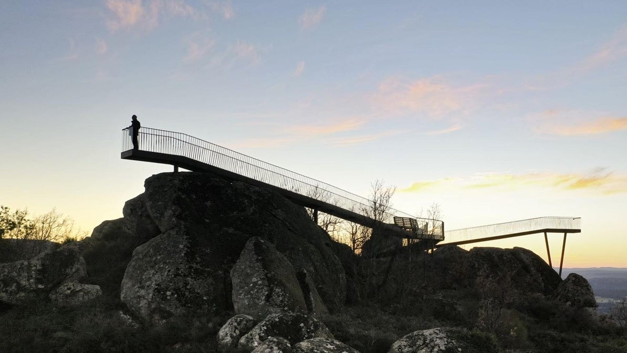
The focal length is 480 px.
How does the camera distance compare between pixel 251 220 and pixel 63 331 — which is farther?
pixel 251 220

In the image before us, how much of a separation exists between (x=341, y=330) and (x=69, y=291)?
13793 mm

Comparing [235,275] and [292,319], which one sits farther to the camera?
[235,275]

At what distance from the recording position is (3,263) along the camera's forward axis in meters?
24.4

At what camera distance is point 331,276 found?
93.2ft

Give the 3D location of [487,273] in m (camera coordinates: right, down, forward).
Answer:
(15.36, 8.59, 42.19)

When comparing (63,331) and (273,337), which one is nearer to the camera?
(273,337)

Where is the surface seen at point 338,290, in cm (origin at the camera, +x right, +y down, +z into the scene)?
(152, 679, 2856)

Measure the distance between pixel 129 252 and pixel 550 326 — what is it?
28760mm

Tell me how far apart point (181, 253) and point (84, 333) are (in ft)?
20.3

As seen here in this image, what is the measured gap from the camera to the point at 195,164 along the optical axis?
2989 cm

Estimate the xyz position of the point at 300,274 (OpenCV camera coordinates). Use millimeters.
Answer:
(-699, 5113, 24969)

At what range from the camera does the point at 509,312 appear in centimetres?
3194

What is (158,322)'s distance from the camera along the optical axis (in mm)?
20750

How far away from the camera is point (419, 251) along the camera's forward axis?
38.6m

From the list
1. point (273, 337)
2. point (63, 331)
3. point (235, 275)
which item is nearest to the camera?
point (273, 337)

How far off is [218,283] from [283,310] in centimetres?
383

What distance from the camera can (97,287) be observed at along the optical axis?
77.9 ft

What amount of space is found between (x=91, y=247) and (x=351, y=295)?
16.6 m

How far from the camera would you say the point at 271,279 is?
71.5ft

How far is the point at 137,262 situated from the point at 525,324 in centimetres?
2507

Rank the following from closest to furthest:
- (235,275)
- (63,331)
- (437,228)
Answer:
(63,331), (235,275), (437,228)

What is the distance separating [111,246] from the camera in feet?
97.9
